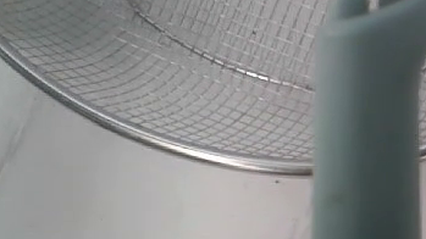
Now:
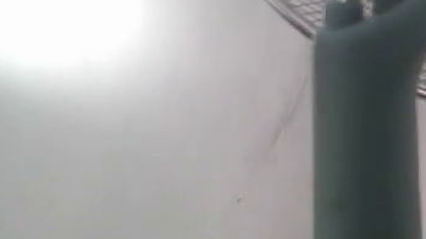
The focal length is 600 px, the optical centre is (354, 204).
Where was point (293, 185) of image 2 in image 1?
[18, 221]
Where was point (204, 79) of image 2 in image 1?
out of view
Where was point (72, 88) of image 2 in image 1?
out of view
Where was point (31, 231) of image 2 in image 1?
out of view
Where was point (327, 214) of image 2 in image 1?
moved
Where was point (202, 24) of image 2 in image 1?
out of view
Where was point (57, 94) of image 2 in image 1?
out of view
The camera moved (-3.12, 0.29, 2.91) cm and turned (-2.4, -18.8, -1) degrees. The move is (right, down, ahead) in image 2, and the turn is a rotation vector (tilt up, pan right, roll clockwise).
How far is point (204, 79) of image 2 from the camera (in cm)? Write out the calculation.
In image 1: out of view, so can't triangulate
Depth by eye ≈ 38.1 cm
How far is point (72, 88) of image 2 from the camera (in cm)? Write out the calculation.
In image 1: out of view, so can't triangulate
Depth by eye ≈ 45.9 cm
